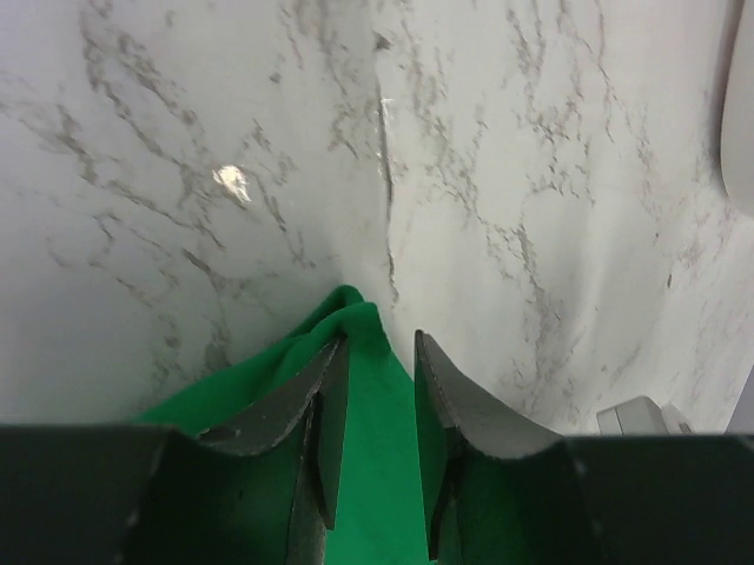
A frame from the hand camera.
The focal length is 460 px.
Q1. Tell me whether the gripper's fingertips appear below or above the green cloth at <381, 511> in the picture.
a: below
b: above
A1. b

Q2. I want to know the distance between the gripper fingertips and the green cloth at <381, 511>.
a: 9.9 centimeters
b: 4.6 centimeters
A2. a

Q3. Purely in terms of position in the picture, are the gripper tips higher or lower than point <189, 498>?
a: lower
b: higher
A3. b

